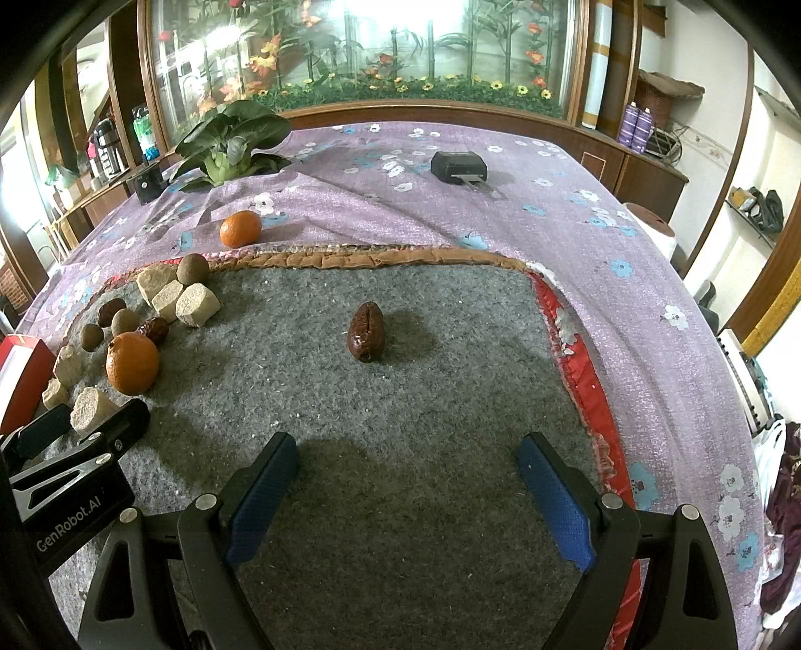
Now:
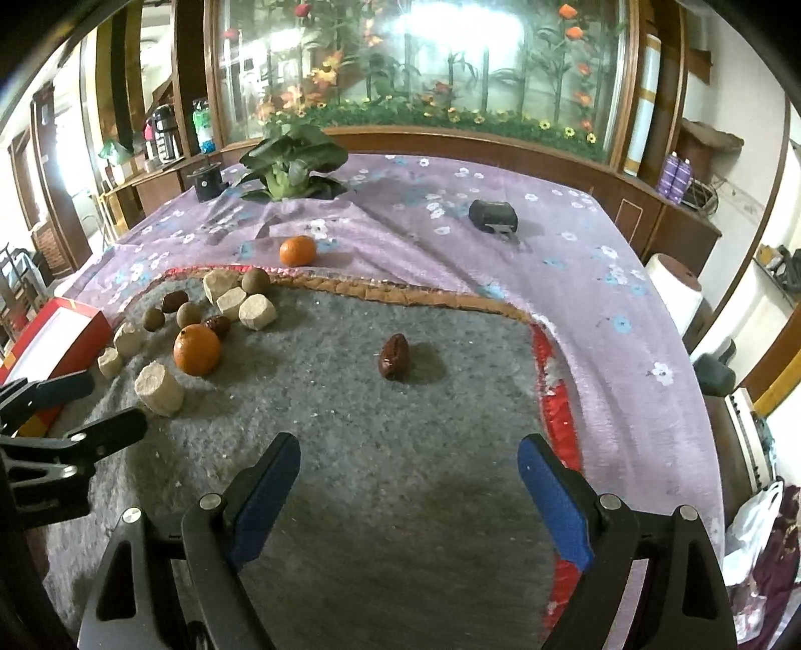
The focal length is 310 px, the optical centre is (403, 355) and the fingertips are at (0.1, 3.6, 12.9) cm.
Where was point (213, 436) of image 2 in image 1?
[161, 468]
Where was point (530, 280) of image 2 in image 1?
[511, 228]
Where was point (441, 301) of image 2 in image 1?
[415, 257]
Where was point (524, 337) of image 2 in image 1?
[525, 287]
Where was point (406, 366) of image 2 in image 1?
[384, 341]
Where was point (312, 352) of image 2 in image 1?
[264, 343]
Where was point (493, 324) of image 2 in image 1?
[484, 276]
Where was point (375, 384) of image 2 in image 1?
[348, 370]
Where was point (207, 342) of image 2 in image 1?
[141, 351]
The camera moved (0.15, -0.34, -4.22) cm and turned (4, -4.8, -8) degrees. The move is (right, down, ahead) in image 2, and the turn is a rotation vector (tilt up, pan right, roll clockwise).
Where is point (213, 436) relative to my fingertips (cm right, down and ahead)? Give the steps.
Match in image 1: (161, 468)
Lens distortion: too large to triangulate
Depth by eye ~ 15.1 cm
Right of the camera ~ -11.1 cm
Down from the camera ~ 4.7 cm
From the fingertips = (right, down, depth) - fingertips = (-11.1, 4.7, 15.1) - (0.1, 3.6, 12.9) = (-11.2, 1.1, 2.2) cm
Is that point where the fingertips would close? no
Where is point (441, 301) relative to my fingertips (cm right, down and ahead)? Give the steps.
Match in image 1: (415, 257)
Lens distortion: too large to triangulate
Depth by eye ~ 21.5 cm
Right of the camera = (x - centre x) * depth / focal length = (441 - 403) * 21.5 / 310 = 2.6 cm
Down from the camera = (y - centre y) * depth / focal length = (301 - 355) * 21.5 / 310 = -3.7 cm
From the fingertips = (right, down, depth) - fingertips = (2.6, -3.7, 21.5) - (0.1, 3.6, 12.9) = (2.5, -7.3, 8.6) cm
Is that point where the fingertips would close? no
